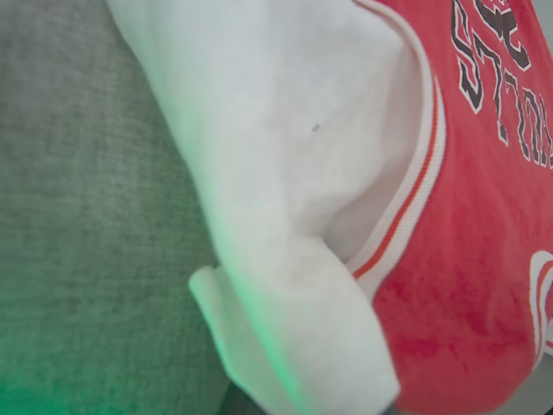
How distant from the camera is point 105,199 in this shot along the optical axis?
0.217 feet

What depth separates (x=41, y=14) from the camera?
0.063 meters

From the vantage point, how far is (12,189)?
0.196 feet

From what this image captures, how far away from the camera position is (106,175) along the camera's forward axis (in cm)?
6.7

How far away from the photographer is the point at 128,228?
6.6 cm

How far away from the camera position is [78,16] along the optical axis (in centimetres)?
6.6

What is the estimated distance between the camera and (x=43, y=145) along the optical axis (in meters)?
0.063

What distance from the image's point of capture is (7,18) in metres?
0.059
